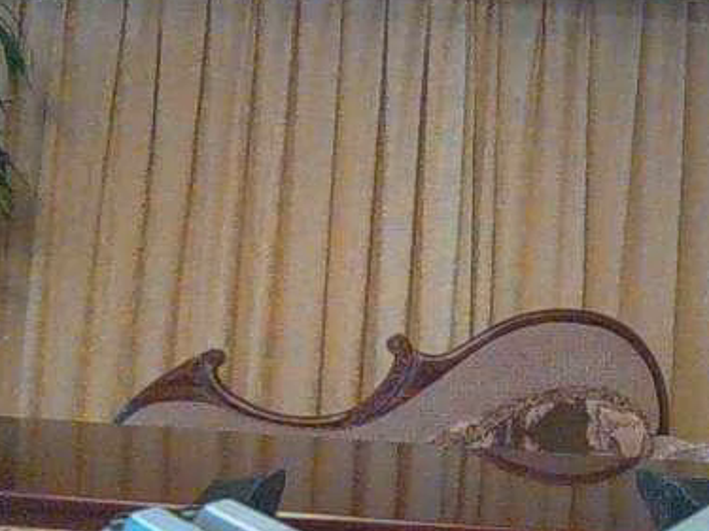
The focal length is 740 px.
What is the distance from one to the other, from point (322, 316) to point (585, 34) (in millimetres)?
1476

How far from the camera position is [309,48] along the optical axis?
2912 millimetres

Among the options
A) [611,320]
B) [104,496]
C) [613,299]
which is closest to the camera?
[104,496]

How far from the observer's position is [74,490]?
663 mm

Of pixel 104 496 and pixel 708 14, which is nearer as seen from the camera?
pixel 104 496

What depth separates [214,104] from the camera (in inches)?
115.26

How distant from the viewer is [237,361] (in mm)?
2775

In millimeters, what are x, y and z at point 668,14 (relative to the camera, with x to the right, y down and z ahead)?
(1213, -972, 2805)

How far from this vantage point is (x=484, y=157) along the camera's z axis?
2802mm

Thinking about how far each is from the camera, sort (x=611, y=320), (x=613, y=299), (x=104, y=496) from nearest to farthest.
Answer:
(x=104, y=496)
(x=611, y=320)
(x=613, y=299)

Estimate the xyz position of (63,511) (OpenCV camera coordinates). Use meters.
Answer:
(-0.243, 0.207, 0.632)

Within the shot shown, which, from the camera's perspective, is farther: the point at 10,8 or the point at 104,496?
the point at 10,8

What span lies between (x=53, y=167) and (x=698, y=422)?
2.619 meters

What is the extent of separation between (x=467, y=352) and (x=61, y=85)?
1917mm

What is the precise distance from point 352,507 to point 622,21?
105.36 inches

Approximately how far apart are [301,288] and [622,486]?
208.7cm

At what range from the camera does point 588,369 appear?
6.865ft

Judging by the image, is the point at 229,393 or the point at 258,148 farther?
the point at 258,148

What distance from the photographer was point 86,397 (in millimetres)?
2876

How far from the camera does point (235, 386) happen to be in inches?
109.03

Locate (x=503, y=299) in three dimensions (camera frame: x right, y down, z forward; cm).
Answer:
(56.5, 12.9, 274.9)

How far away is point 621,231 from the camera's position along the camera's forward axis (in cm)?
271.8

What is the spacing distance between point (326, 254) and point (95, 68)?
1154mm
